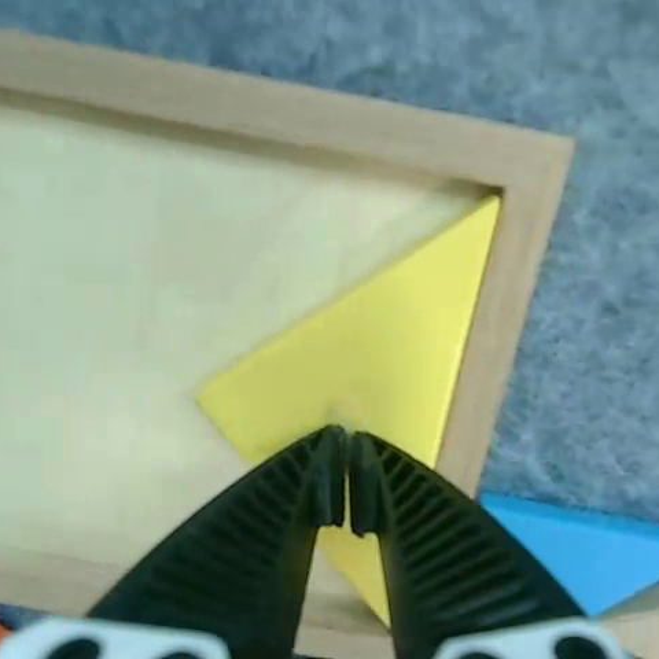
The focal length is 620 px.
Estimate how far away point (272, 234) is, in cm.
11.8
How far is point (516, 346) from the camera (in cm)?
11.5
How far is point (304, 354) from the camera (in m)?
0.121
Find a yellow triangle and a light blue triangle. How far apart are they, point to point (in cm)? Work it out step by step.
Yellow triangle: pixel (385, 331), depth ≈ 11.8 cm
Light blue triangle: pixel (589, 548), depth ≈ 12.8 cm
Difference in the image plane ≈ 6.1 cm
Depth difference = 12.8 − 11.8 = 1.0 cm
Distance = √(difference in the image plane² + depth difference²) = √(6.1² + 1.0²) = 6.2 cm
